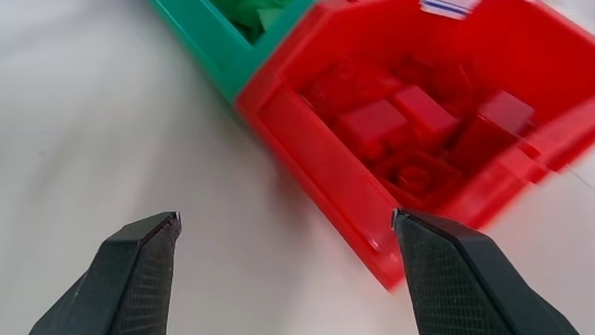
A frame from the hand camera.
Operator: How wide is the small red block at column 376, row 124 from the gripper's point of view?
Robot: roughly 0.9 inches
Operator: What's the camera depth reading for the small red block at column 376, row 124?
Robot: roughly 8.0 inches
